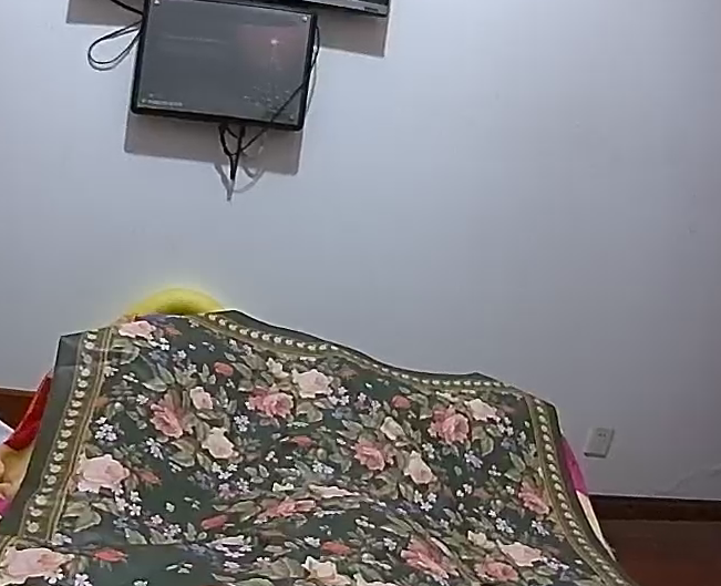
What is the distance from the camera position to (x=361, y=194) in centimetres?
168.2

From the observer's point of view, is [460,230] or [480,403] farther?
[460,230]

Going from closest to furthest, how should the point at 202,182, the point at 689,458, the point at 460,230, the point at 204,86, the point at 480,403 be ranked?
the point at 480,403 < the point at 204,86 < the point at 202,182 < the point at 460,230 < the point at 689,458

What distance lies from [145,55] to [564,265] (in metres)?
1.195

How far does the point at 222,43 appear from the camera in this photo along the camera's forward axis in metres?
1.469

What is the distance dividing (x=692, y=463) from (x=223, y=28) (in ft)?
6.378

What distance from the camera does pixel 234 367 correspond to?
91.7 cm

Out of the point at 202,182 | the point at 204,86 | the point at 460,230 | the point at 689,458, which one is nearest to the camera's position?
the point at 204,86

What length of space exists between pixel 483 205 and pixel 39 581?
1.523m

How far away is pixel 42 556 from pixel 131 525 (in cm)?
18.7

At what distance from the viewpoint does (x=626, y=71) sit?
1.758 m

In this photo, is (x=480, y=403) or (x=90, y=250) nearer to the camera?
(x=480, y=403)

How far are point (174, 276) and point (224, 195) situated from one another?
0.235 m

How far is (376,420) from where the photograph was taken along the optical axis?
2.962ft

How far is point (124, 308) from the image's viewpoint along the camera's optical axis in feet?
5.322

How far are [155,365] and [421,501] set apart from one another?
0.373 metres

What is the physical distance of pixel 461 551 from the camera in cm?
71.6

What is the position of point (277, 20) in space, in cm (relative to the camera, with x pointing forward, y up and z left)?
(148.4, 63.5, 16.9)

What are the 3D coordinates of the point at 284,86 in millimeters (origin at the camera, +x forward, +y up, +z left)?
(1517, 477, 161)

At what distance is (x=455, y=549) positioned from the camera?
0.715m

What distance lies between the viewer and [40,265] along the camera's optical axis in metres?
1.555

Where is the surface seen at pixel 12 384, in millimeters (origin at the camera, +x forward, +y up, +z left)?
(1594, -223, 899)

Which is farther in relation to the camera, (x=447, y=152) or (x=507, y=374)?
(x=507, y=374)
